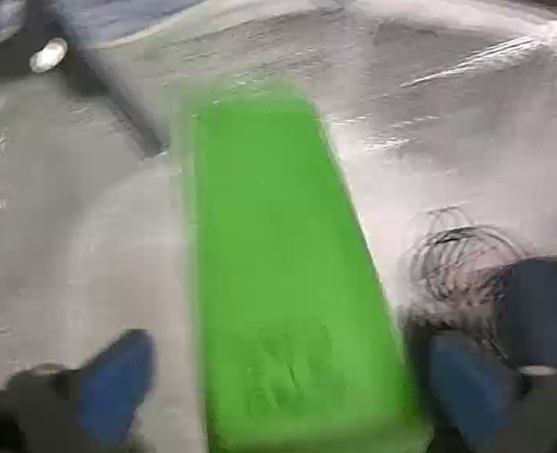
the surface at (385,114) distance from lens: 13 in
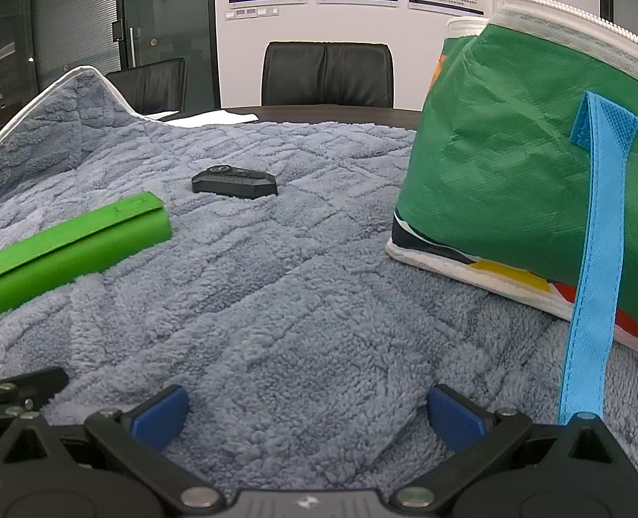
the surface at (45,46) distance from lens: 100 in
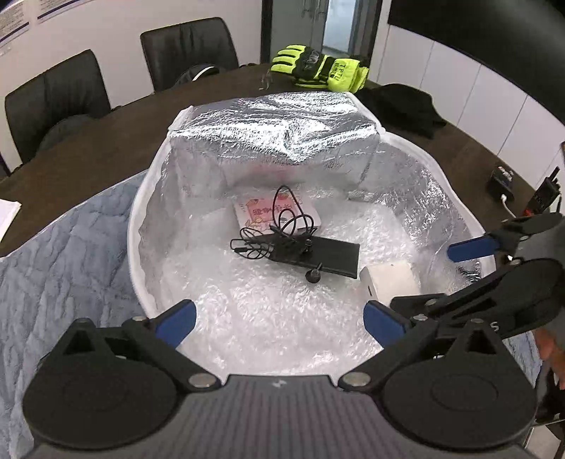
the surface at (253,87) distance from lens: 28 in
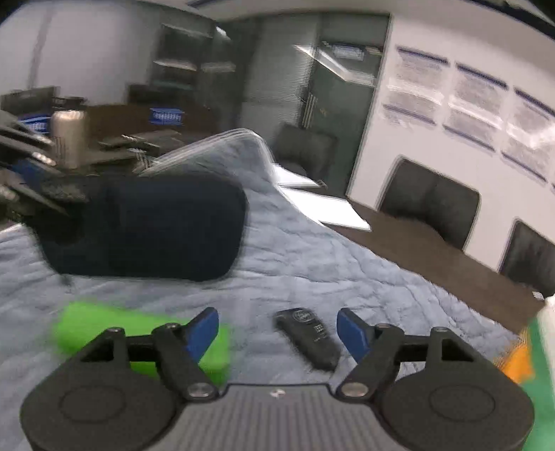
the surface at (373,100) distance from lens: 106 in
